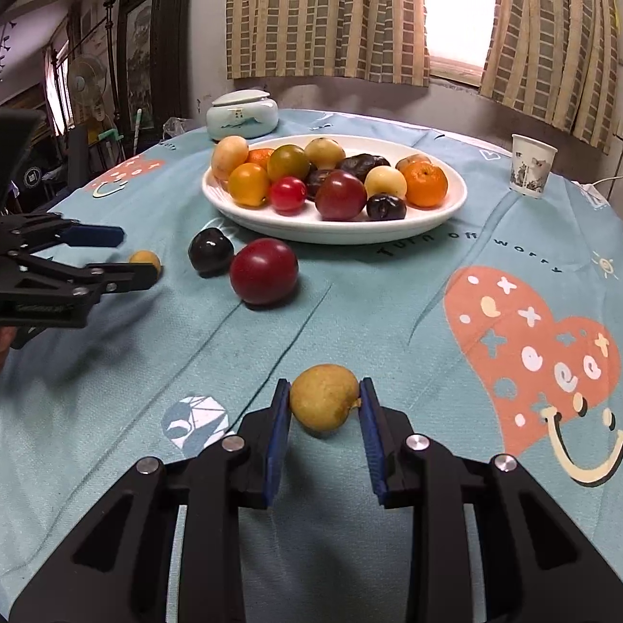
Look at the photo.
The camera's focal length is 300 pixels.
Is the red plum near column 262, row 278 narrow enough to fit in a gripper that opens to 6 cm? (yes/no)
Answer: yes
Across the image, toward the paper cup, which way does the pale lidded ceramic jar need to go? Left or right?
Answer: right
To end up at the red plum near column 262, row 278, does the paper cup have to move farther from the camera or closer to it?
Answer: closer
